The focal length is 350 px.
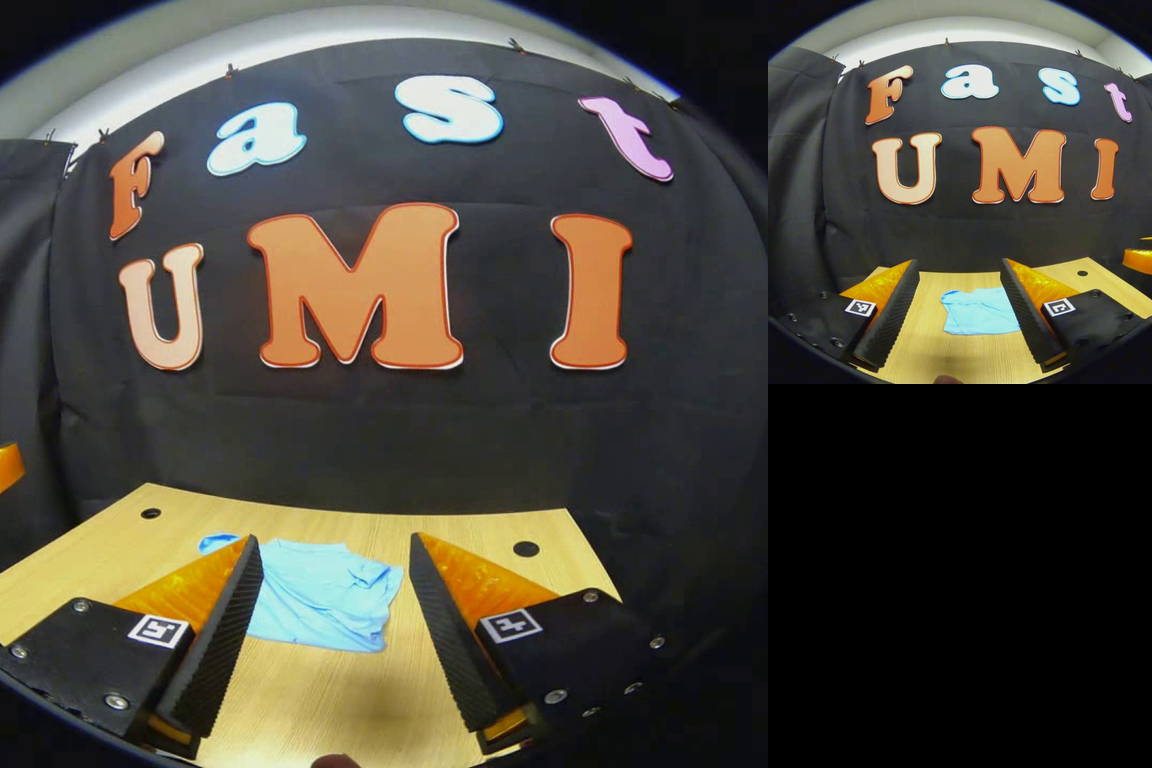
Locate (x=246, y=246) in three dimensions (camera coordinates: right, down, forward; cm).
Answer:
(-24.4, -29.4, 54.6)

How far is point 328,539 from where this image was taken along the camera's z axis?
60.4 cm

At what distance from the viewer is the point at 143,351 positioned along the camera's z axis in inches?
24.64

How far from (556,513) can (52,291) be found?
1319 millimetres

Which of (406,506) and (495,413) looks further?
(406,506)

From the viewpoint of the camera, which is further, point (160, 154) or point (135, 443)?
point (135, 443)

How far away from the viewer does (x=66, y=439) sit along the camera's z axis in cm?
60.4

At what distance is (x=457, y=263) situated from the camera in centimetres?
51.3

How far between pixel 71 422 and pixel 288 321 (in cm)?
67.6

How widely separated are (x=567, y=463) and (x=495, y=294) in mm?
404

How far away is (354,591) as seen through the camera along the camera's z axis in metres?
0.45

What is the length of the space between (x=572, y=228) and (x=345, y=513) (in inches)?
30.93

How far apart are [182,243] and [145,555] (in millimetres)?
722

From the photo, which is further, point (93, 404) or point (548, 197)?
point (93, 404)

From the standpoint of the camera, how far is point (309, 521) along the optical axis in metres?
0.66

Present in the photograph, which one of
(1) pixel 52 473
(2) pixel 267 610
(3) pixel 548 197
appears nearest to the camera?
(2) pixel 267 610

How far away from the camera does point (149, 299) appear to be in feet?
1.94

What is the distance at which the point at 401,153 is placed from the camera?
1.559ft

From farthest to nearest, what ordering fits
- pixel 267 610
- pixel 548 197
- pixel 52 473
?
pixel 52 473 → pixel 548 197 → pixel 267 610

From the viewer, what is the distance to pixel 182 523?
0.60 metres

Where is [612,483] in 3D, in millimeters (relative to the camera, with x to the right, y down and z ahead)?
(527, 241, 612)

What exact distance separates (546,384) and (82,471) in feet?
3.79

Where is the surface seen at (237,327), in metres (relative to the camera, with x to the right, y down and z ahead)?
(-0.270, -0.121, 0.587)
